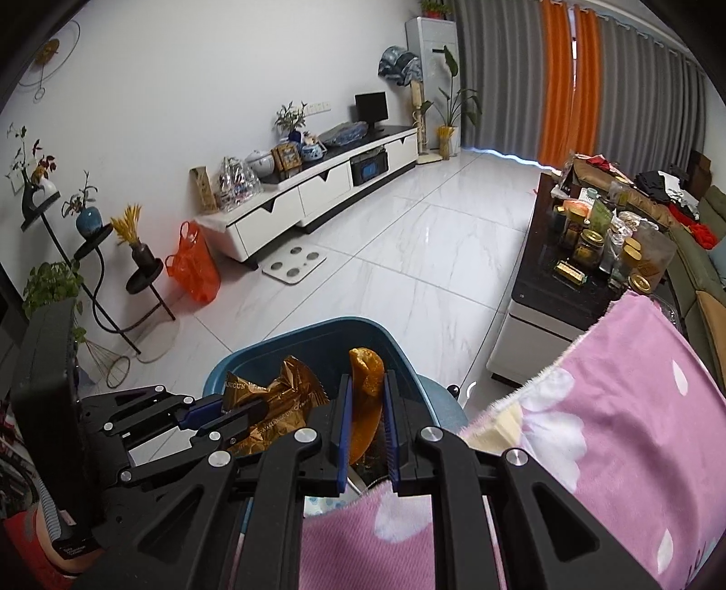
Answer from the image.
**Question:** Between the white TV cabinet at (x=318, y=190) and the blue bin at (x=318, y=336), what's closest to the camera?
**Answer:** The blue bin, I think.

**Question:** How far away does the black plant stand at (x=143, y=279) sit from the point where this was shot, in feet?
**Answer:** I'd say 3.4 feet.

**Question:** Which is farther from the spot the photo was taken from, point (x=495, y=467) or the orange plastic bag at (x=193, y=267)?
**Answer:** The orange plastic bag at (x=193, y=267) is the more distant one.

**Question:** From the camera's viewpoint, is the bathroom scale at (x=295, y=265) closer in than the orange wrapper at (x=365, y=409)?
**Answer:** No.

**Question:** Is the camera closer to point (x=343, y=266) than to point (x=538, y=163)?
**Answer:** Yes.

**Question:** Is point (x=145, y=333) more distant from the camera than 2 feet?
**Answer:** Yes.

